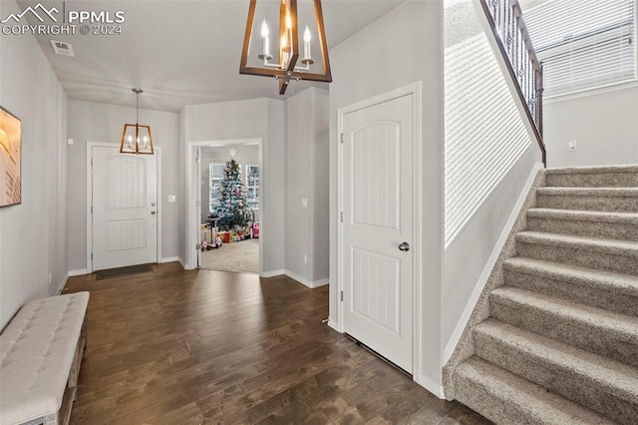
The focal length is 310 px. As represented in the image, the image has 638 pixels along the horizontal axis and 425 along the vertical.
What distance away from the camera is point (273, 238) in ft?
15.9

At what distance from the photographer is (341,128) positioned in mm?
2914

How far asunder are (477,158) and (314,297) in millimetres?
2481

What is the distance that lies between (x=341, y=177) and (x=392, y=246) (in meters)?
0.86

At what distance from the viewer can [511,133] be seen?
2.65m

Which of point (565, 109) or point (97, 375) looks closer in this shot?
point (97, 375)

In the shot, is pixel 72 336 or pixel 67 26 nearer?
pixel 72 336

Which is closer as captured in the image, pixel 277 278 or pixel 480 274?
pixel 480 274

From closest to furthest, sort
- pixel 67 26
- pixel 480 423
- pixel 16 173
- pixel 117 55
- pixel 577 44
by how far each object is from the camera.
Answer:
pixel 480 423
pixel 16 173
pixel 67 26
pixel 117 55
pixel 577 44

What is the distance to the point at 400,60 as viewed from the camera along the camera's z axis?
7.60ft

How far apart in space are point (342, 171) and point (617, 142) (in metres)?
3.49

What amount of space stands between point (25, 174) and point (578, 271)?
13.8 ft

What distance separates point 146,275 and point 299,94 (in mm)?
3582

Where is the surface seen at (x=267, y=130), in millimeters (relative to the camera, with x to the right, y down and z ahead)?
(-792, -1269, 4789)

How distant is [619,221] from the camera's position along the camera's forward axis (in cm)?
218

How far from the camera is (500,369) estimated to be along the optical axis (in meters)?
1.98

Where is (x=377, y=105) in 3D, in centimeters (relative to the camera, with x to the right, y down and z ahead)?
(47, -87, 252)

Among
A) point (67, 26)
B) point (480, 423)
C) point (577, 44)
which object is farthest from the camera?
point (577, 44)

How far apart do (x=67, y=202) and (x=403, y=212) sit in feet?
16.5

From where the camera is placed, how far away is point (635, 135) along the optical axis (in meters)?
3.58

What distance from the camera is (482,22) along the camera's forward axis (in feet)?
7.75

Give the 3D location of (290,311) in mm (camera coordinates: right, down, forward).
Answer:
(-313, 1094, 3426)

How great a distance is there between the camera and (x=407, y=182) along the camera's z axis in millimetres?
2287
